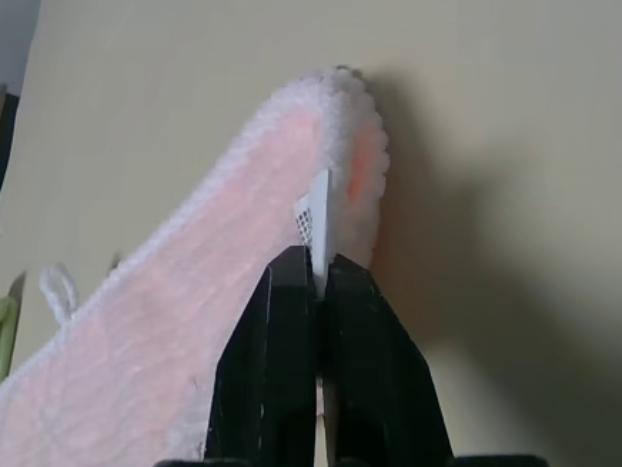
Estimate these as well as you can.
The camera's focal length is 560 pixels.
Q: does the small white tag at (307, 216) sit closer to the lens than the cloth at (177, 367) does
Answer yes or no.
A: Yes
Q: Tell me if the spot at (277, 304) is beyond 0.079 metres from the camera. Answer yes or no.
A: Yes
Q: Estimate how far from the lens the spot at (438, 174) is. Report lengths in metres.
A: 0.138 metres
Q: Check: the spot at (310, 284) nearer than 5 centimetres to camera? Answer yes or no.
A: No
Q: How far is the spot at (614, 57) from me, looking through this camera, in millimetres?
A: 109 millimetres
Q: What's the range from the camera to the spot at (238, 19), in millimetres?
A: 251 millimetres
